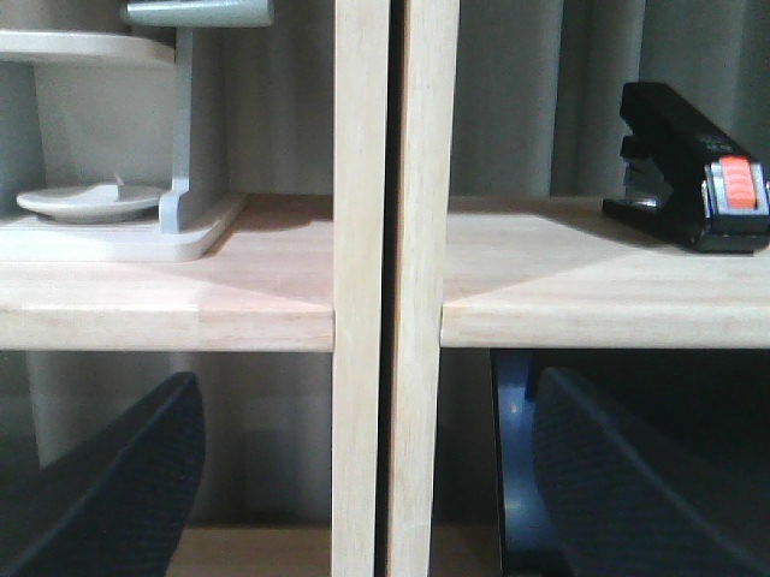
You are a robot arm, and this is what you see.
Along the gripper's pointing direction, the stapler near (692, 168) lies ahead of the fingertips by 9.5 in.
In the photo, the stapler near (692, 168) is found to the right of the gripper.
